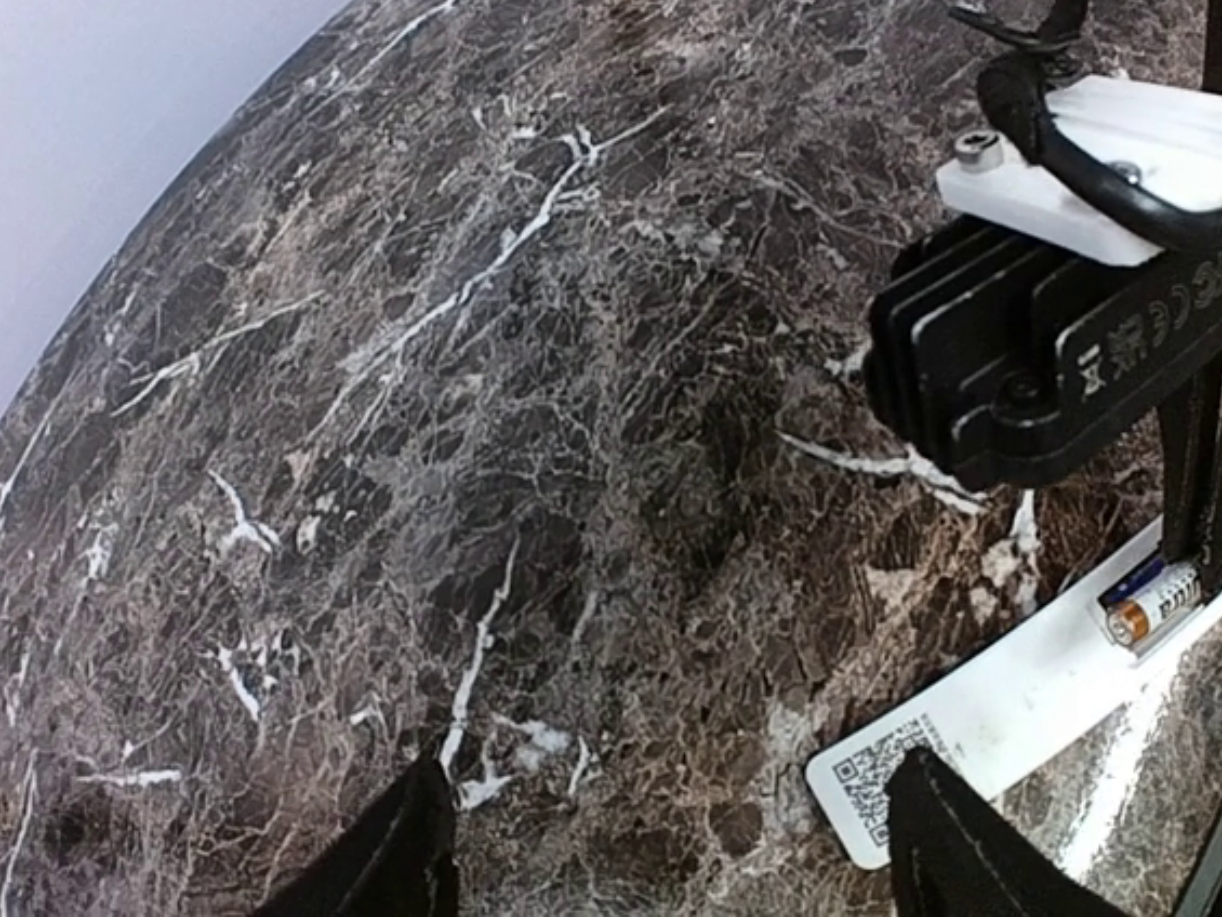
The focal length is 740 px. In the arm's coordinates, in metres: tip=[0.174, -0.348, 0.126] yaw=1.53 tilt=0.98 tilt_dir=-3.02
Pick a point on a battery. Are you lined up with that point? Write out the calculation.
Battery: pixel (1173, 591)
Going straight down, the gripper lands at: (770, 795)
Error right in the picture ≈ 0.109 m
Error up in the picture ≈ 0.033 m
Picture right, in the arm's axes = (cos(yaw), sin(yaw)) = (cos(1.53), sin(1.53)) = (0.041, 0.999)
Picture up, in the arm's axes = (-sin(yaw), cos(yaw)) = (-0.999, 0.041)
Move = error right × picture right + error up × picture up = 0.109 × (0.041, 0.999) + 0.033 × (-0.999, 0.041) = (-0.028, 0.110) m
Goal = tip + move = (0.174, -0.348) + (-0.028, 0.110) = (0.146, -0.238) m
Length of the move = √((-0.028)² + 0.110²) = 0.114 m
Lined up (within 0.02 m)? 0.114 ≥ 0.02, so no
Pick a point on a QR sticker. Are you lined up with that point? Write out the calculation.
QR sticker: pixel (864, 775)
Going straight down, the gripper lands at: (770, 795)
Error right in the picture ≈ 0.027 m
Error up in the picture ≈ 0.003 m
Picture right, in the arm's axes = (cos(yaw), sin(yaw)) = (cos(1.53), sin(1.53)) = (0.041, 0.999)
Picture up, in the arm's axes = (-sin(yaw), cos(yaw)) = (-0.999, 0.041)
Move = error right × picture right + error up × picture up = 0.027 × (0.041, 0.999) + 0.003 × (-0.999, 0.041) = (-0.002, 0.027) m
Goal = tip + move = (0.174, -0.348) + (-0.002, 0.027) = (0.172, -0.321) m
Length of the move = √((-0.002)² + 0.027²) = 0.027 m
Lined up (within 0.02 m)? 0.027 ≥ 0.02, so no
